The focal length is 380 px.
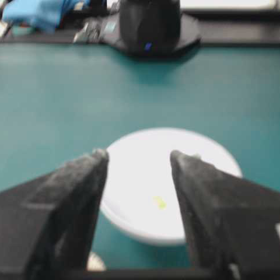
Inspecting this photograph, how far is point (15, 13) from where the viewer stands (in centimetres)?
75.7

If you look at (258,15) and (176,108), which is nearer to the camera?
(176,108)

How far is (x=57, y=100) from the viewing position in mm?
613

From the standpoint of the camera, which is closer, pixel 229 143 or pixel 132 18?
pixel 229 143

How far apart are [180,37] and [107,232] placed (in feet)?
1.48

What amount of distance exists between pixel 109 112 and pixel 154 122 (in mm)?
74

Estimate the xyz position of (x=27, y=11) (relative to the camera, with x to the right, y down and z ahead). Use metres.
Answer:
(-0.222, -0.255, 0.758)

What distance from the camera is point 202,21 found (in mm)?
850

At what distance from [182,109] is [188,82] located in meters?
0.09

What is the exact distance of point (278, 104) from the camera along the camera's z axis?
1.979ft

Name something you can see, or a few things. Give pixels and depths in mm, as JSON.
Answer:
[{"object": "bowl", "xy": [137, 193], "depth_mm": 427}]

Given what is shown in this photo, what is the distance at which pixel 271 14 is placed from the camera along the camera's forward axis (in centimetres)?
84.7

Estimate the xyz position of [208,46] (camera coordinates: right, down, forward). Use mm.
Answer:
(137, -189, 765)

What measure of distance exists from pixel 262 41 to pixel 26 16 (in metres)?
0.47

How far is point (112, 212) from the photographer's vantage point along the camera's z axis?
377mm

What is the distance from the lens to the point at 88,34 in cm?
76.5

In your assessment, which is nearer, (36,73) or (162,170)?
(162,170)

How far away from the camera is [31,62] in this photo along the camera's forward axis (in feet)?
2.33
